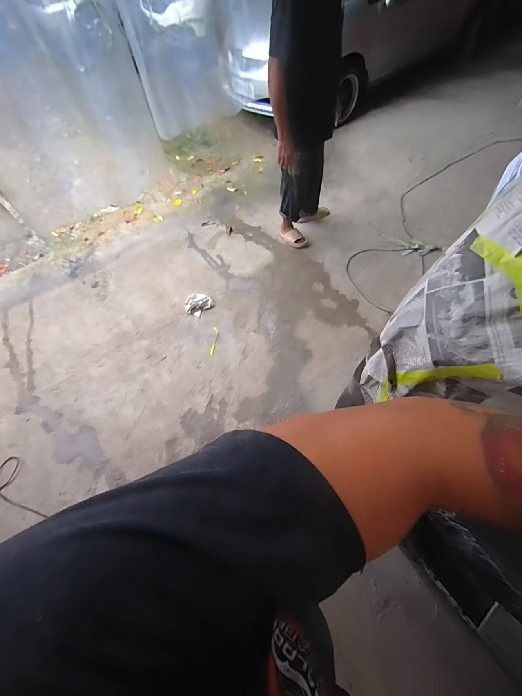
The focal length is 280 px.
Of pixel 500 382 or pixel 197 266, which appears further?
pixel 197 266

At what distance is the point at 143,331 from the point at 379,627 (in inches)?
69.63

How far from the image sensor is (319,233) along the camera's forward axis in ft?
6.896

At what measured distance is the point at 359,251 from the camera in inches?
79.00

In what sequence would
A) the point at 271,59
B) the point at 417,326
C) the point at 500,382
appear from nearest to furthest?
1. the point at 500,382
2. the point at 417,326
3. the point at 271,59

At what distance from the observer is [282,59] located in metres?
1.170

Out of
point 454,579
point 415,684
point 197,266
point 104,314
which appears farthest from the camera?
point 197,266

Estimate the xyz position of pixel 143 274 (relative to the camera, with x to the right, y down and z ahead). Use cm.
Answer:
(-87.8, -54.9, 208.1)

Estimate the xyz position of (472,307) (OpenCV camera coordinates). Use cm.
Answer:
(23.5, -4.5, 31.0)

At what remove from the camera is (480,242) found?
12.95 inches

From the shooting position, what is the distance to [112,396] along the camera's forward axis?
4.885ft

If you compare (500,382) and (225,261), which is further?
(225,261)

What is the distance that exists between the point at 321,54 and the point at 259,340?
1.353 metres

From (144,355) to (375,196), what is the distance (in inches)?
84.52

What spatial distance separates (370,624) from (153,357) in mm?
1544

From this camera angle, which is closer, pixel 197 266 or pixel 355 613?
pixel 355 613

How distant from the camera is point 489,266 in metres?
0.314

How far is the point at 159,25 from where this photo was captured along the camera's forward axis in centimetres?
176.0

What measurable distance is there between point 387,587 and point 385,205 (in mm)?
2374

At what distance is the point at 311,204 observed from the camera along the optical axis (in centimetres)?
195.6

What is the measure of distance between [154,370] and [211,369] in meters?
0.313

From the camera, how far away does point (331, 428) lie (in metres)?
0.188

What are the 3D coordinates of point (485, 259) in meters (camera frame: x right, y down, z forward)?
(0.256, -0.101, 0.319)
